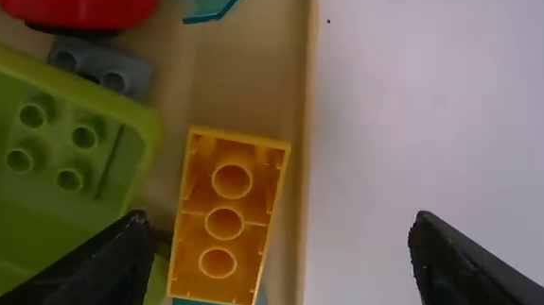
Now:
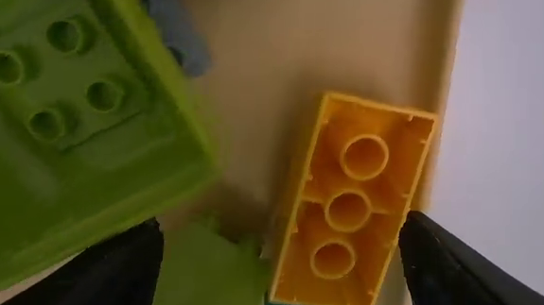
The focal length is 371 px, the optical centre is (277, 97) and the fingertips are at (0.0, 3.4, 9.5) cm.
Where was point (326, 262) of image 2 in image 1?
[212, 264]
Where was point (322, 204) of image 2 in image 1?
[203, 218]
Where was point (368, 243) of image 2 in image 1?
[247, 249]
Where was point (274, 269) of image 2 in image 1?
[168, 270]
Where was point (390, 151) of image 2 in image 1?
[253, 175]
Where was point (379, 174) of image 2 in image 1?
[247, 194]
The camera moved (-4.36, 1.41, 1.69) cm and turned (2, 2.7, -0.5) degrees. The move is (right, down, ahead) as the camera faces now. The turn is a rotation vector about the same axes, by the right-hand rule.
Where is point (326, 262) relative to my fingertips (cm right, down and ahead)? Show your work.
In image 1: (212, 264)
Lens distortion: small
With the camera's turn undone = (212, 264) rotated by (-2, -2.7, 0.5) degrees = (191, 281)
Parallax in x = 191 - 326 = -135 px
Pixels from centre = 191 - 277 = -86 px
Depth = (focal length × move right - pixels from centre × move ahead) / parallax = (371 × (-4.36) - (-86) × 1.69) / (-135) = (-1617.56 - (-145.34)) / (-135) = -1472.22 / (-135) = 10.9 cm
Right of the camera = (x - centre x) × depth / focal length = (326 - 277) × 10.9 / 371 = 1.4 cm
Down from the camera = (y - centre y) × depth / focal length = (262 - 97) × 10.9 / 371 = 4.8 cm
Offset = (right, down, depth) - fingertips = (1.4, 4.8, 10.9) - (0.0, 3.4, 9.5) = (1.4, 1.4, 1.4) cm
Between the fingers? no
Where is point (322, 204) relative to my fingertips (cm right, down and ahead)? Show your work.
In image 1: (203, 218)
Lens distortion: small
With the camera's turn undone = (203, 218) rotated by (-2, -2.7, 0.5) degrees = (182, 233)
Parallax in x = 182 - 322 = -140 px
Pixels from centre = 182 - 277 = -95 px
Depth = (focal length × move right - pixels from centre × move ahead) / parallax = (371 × (-4.36) - (-95) × 1.69) / (-140) = (-1617.56 - (-160.55)) / (-140) = -1457.01 / (-140) = 10.4 cm
Right of the camera = (x - centre x) × depth / focal length = (322 - 277) × 10.4 / 371 = 1.3 cm
Down from the camera = (y - centre y) × depth / focal length = (204 - 97) × 10.4 / 371 = 3.0 cm
Offset = (right, down, depth) - fingertips = (1.3, 3.0, 10.4) - (0.0, 3.4, 9.5) = (1.3, -0.4, 0.9) cm
Between the fingers? maybe
